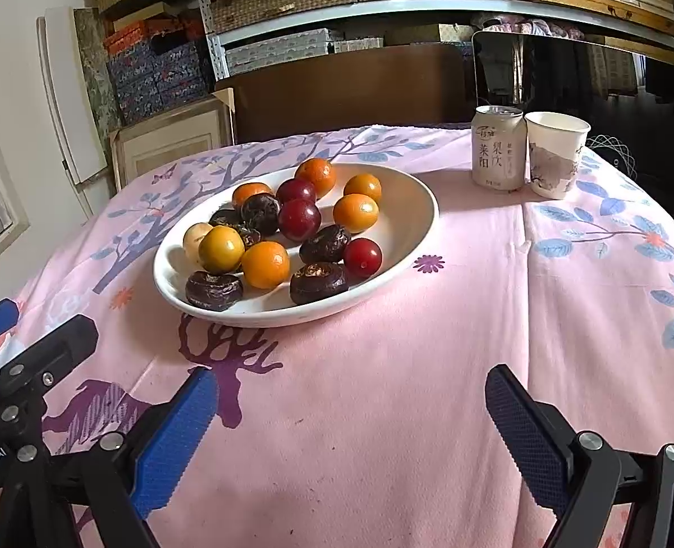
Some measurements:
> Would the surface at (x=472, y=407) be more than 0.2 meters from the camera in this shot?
No.
